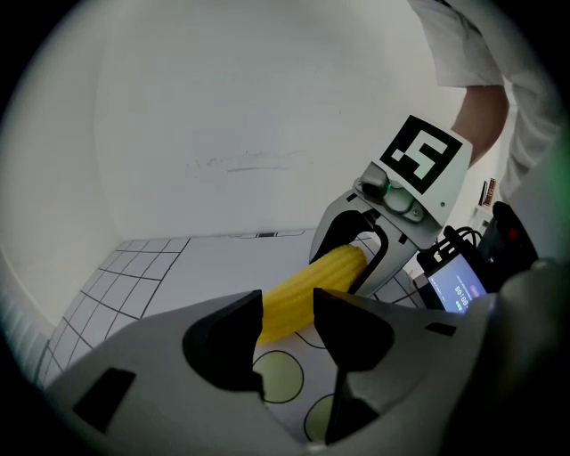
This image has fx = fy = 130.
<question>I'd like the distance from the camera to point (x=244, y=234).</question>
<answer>10.3 inches</answer>
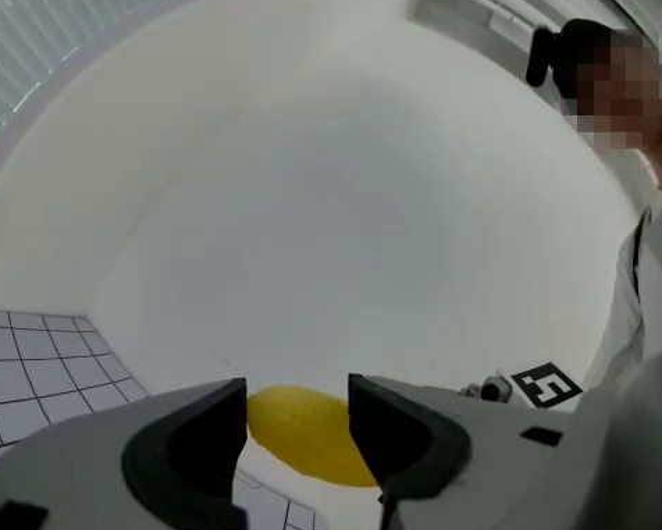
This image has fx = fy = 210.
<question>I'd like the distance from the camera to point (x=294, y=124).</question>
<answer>17.1 inches</answer>
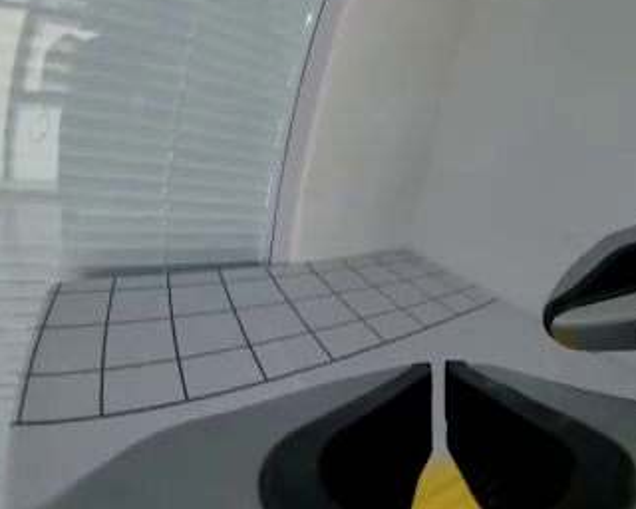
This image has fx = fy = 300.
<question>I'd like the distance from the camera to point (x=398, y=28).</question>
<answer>16.2 inches</answer>
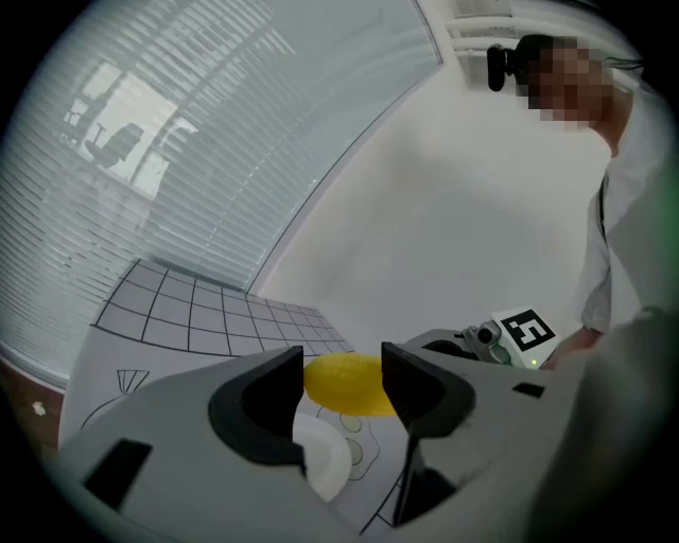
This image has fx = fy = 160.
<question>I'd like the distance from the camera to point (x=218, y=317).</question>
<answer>10.1 inches</answer>
